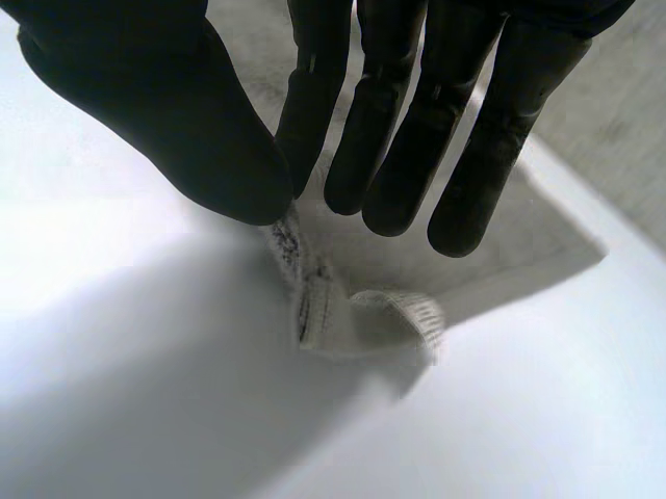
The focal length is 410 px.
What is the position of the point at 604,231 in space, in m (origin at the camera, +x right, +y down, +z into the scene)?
(0.330, -0.018, 0.488)

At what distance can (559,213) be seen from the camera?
446 millimetres

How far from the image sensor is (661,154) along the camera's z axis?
0.518 metres

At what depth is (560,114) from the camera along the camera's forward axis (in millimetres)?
585

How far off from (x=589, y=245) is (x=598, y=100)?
24.8 centimetres

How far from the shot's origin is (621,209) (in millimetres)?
557

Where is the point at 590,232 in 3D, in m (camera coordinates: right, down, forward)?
(0.295, -0.016, 0.459)

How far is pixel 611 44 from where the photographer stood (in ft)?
1.738

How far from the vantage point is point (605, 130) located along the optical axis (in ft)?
1.813

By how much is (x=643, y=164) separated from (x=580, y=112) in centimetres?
10.7

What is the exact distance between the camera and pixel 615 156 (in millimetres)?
550

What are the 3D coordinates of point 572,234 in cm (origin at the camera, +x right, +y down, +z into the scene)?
(25.7, -1.2, 42.9)

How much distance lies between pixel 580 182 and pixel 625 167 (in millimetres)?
55

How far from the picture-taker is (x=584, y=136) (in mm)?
570

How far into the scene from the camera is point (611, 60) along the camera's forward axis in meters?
0.533
